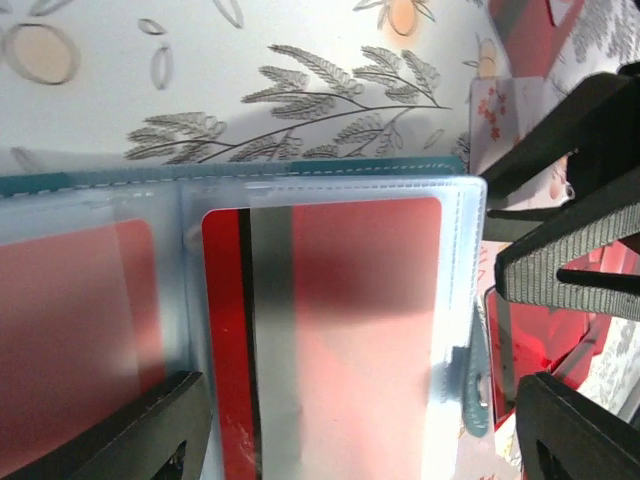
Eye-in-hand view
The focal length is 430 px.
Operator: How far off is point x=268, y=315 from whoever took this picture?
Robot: ~98 millimetres.
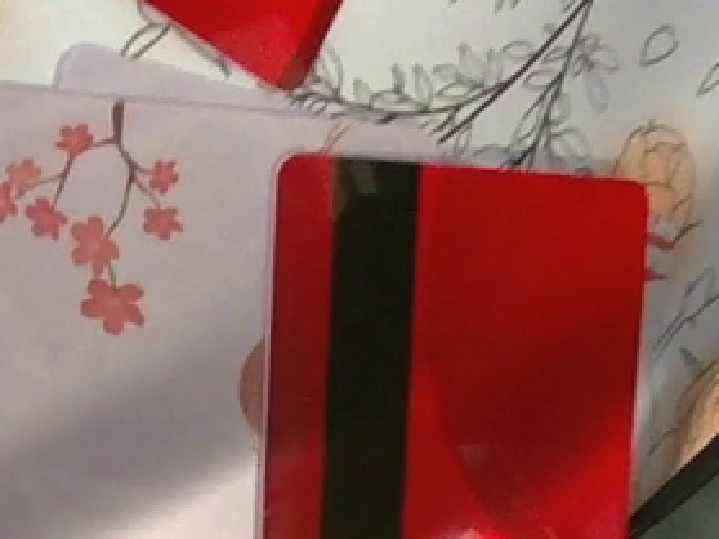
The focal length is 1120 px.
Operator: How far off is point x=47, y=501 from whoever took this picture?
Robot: ~108 millimetres.
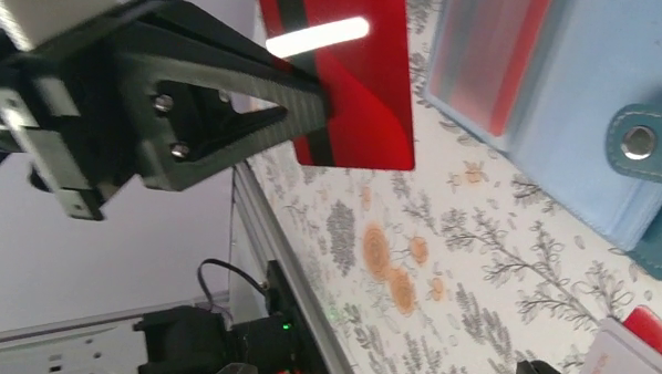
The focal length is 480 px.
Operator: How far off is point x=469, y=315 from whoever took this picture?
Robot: ~242 millimetres.
